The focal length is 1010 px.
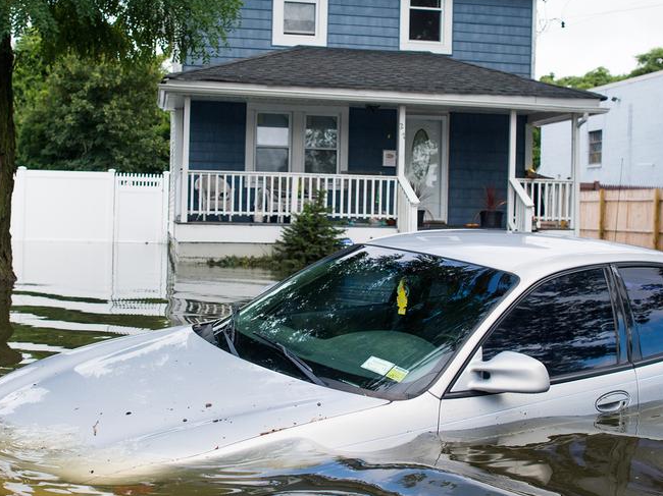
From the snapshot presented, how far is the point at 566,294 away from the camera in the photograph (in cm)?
492

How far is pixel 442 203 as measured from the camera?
21.1 m

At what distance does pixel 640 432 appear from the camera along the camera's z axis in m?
4.91

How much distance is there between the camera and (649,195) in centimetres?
2746

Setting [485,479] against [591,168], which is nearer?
[485,479]

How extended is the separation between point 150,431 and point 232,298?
28.9ft

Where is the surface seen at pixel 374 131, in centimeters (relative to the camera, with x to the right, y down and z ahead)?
(89, -240, 2086)

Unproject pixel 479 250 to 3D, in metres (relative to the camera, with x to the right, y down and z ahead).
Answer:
(0.76, 0.01, 5.19)

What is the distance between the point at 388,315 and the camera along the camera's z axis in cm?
493

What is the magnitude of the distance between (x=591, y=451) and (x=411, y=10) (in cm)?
1795

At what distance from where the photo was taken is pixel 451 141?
830 inches

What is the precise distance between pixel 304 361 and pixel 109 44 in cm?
905

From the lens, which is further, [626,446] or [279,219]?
[279,219]

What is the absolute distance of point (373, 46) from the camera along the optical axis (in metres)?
21.5

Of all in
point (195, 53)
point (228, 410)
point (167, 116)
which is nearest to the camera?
point (228, 410)

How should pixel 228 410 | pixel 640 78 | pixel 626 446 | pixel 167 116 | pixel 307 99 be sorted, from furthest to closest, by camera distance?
pixel 167 116, pixel 640 78, pixel 307 99, pixel 626 446, pixel 228 410

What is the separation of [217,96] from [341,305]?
14.6 m

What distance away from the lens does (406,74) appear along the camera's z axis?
64.6 ft

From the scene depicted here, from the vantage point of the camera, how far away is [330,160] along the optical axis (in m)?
20.9

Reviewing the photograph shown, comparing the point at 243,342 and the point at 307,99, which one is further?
the point at 307,99

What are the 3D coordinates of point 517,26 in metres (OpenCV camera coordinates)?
(4.02, -4.78, 21.79)

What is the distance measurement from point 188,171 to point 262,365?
15.0 metres

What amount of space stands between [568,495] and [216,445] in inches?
57.6
